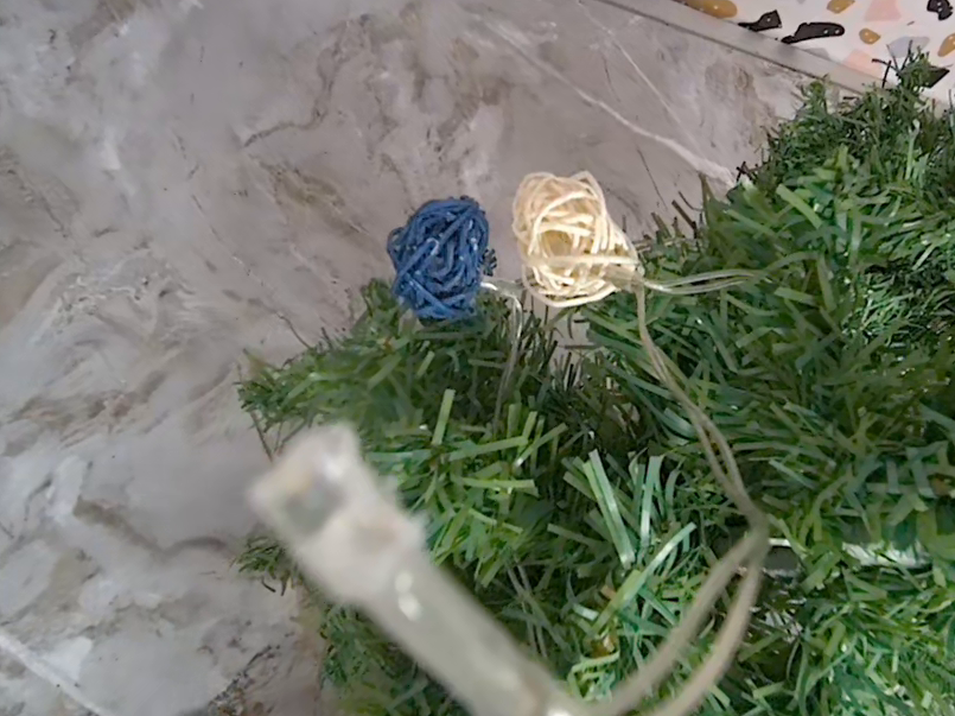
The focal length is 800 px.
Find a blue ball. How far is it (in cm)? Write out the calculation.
Pixel: (437, 260)
Edges: (393, 268), (491, 254)
Span in the image = √((491 − 393)² + (268 − 254)²) = 99 px
True span ≈ 2.4 cm
Depth = focal length × true span / span in the image = 800 × 2.4 / 99 = 19.4 cm
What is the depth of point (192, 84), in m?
0.443
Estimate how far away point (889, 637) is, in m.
0.175
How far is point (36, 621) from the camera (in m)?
0.364
